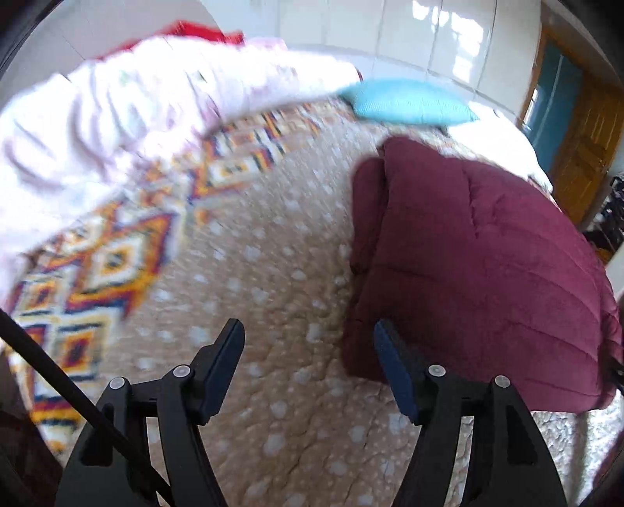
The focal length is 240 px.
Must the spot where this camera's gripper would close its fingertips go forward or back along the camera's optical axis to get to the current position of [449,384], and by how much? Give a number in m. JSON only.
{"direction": "back", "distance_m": 0.069}

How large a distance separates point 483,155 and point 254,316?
2.772 ft

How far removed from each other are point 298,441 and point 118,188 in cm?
42.0

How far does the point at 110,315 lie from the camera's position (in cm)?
16.7

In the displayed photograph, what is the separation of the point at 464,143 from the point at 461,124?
70 mm

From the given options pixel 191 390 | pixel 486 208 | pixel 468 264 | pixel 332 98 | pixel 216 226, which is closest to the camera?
pixel 191 390

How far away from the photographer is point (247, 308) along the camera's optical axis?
18.7cm

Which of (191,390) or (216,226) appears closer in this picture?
(191,390)

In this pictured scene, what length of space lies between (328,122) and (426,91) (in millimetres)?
349

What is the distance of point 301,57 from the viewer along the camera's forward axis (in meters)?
0.55

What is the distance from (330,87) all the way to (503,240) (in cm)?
80.8

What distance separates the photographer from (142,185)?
0.30 meters

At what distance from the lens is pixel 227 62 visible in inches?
14.11

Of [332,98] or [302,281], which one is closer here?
[302,281]

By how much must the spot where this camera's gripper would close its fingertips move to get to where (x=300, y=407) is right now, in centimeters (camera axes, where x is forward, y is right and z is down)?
(1.2, -0.7, 6.6)

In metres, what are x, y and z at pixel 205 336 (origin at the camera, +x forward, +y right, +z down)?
(0.167, -0.081, 0.059)

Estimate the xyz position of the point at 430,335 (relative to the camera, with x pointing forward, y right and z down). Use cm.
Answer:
(12.2, 6.9, 4.4)

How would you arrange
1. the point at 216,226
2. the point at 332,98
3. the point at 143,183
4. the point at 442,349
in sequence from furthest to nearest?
the point at 332,98 → the point at 143,183 → the point at 216,226 → the point at 442,349

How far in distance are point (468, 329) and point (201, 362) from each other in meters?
0.14

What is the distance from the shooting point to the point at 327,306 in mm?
197

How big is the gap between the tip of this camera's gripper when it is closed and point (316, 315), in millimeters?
62

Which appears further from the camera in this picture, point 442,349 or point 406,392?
point 442,349

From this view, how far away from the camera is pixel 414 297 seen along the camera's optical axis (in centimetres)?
13.3

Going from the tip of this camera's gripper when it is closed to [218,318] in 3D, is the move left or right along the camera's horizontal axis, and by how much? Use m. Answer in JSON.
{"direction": "left", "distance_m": 0.073}

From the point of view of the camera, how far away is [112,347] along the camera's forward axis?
0.475 ft

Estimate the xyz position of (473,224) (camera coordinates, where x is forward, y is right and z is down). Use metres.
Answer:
(0.167, 0.137, -0.030)

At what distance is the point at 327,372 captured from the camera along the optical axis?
0.531 feet
